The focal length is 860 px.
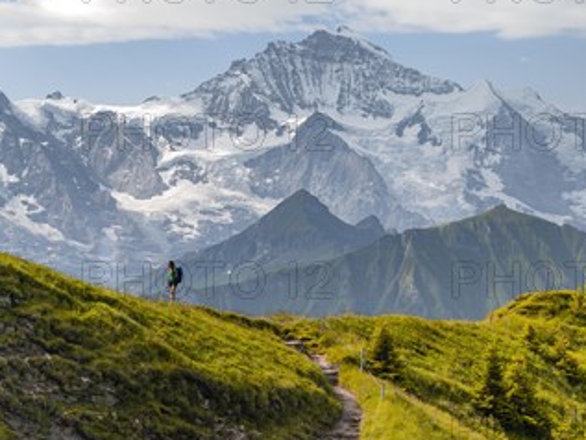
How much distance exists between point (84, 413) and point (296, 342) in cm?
3363

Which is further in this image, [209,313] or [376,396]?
[209,313]

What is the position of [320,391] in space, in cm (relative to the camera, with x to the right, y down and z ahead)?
(164, 1023, 5226)

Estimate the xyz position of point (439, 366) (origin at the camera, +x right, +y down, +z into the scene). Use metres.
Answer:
(10.96, 11.05, 65.96)

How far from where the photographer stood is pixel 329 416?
5007cm

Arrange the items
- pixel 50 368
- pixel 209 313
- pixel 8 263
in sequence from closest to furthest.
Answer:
pixel 50 368 < pixel 8 263 < pixel 209 313

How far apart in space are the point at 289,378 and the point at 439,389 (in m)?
12.9

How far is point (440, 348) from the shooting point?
7098 cm

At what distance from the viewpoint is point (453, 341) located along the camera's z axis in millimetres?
74161

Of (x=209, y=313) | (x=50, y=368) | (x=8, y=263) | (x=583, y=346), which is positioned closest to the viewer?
(x=50, y=368)

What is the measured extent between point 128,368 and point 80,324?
369 cm

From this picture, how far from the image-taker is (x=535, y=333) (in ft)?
248

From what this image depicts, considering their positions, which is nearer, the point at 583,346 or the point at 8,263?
the point at 8,263

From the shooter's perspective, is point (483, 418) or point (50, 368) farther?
point (483, 418)

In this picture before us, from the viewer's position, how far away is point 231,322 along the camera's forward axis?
65.6 m

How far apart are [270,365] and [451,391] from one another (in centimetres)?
1432

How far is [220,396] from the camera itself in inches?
1733

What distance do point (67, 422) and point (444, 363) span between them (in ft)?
125

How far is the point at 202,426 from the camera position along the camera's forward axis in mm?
41077

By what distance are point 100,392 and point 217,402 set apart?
23.4 feet

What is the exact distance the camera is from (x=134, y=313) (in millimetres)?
48700

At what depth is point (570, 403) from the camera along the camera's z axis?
64743 millimetres

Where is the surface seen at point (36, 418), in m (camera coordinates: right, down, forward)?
(-10.32, 7.97, 34.65)
